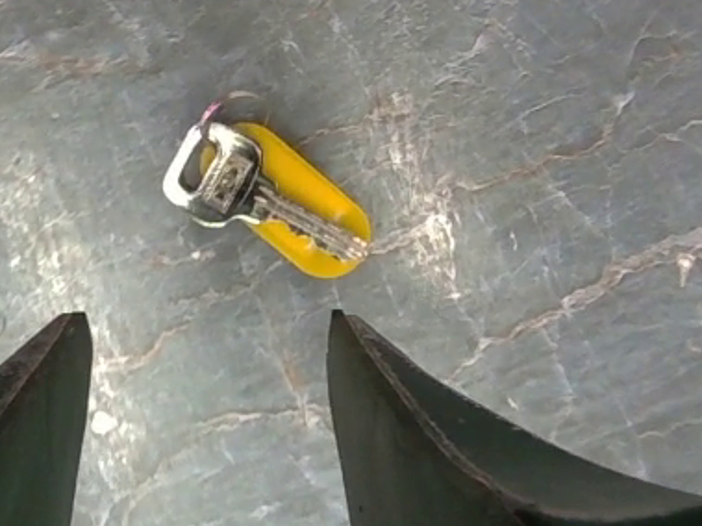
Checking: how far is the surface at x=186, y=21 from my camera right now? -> Close to 19.0 centimetres.
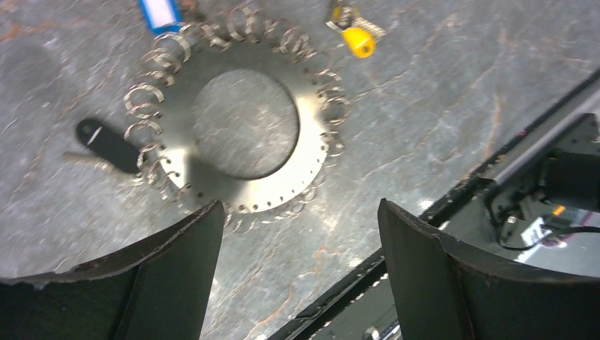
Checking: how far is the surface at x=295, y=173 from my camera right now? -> Close to 26.1 centimetres.
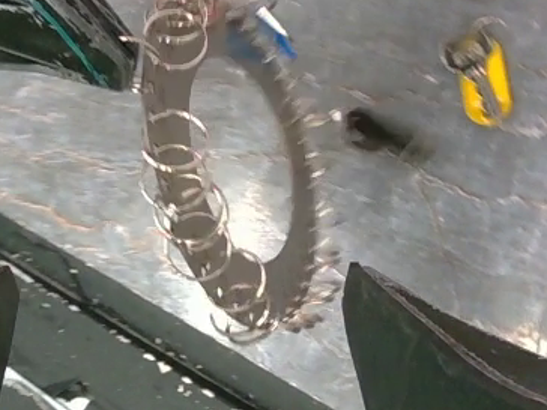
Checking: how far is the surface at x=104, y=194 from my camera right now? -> Close to 42.0 centimetres.
